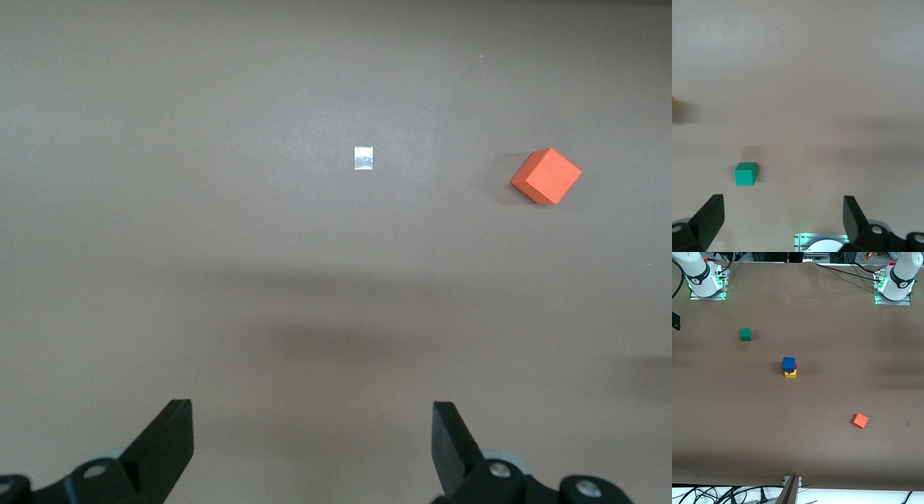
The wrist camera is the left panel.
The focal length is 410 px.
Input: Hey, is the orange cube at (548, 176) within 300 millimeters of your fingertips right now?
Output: no
